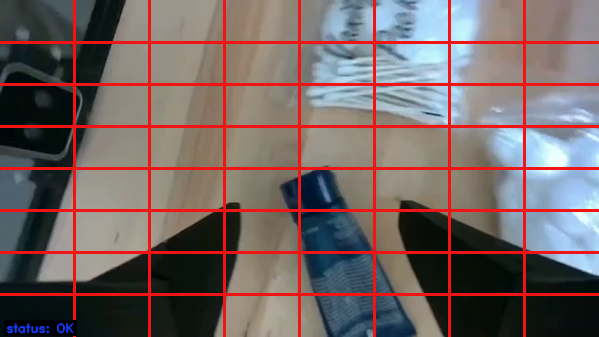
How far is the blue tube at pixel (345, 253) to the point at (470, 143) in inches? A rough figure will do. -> 4 in
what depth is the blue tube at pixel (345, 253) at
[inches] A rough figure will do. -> 6 in
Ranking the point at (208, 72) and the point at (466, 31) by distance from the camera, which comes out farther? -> the point at (208, 72)
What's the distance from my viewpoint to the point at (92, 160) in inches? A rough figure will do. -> 7 in
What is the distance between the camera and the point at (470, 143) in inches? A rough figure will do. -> 7 in
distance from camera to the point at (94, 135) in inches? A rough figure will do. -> 8 in
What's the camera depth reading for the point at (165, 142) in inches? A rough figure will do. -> 7 in
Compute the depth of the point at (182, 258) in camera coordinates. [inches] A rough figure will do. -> 3 in
